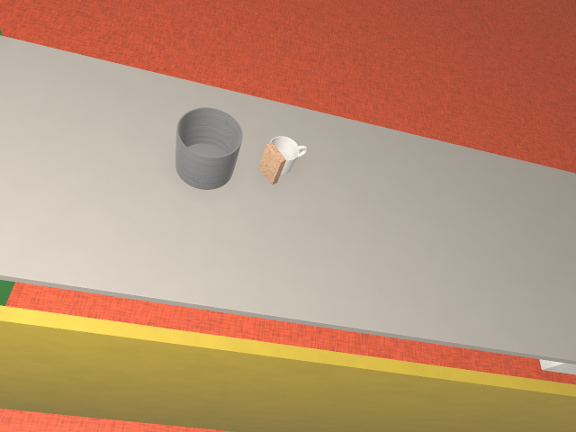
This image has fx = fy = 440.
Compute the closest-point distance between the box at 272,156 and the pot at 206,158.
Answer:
64 mm.
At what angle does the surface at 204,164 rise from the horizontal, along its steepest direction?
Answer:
90 degrees.
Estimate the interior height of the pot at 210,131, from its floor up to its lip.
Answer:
128 mm.
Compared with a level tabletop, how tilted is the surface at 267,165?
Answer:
90 degrees.
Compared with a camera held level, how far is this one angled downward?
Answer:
56 degrees.
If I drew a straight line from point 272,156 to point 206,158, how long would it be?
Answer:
176 mm.
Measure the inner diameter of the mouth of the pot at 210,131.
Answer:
143 mm.
